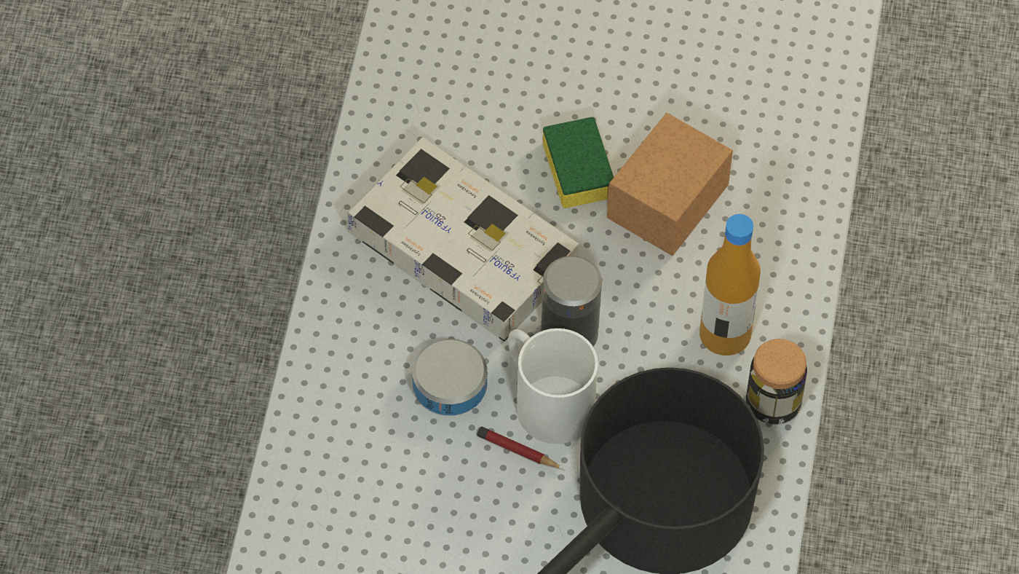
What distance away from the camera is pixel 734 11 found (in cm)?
407.7

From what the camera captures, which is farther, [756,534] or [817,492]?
[817,492]

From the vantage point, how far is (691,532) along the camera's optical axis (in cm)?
359.1

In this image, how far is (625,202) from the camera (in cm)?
386.6

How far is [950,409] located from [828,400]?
0.556ft

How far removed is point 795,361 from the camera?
12.178 ft

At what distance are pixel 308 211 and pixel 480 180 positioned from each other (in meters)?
0.930

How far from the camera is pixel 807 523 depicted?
14.880 feet

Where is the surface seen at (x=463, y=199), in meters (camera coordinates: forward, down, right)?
(3.878, -0.102, -0.054)

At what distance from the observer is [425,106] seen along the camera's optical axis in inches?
157.41

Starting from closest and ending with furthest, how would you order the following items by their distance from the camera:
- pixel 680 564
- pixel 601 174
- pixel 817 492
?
pixel 680 564 < pixel 601 174 < pixel 817 492

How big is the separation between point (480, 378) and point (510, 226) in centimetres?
20.0

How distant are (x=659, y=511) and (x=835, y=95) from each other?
1.998ft

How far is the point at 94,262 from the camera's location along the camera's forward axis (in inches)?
186.47

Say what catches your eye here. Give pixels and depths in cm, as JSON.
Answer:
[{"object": "marker", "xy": [516, 447], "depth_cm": 374.6}, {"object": "jar", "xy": [776, 381], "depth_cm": 369.9}]

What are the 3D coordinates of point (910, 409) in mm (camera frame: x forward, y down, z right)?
(4630, 169, 555)

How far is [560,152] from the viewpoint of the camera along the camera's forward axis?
12.876ft
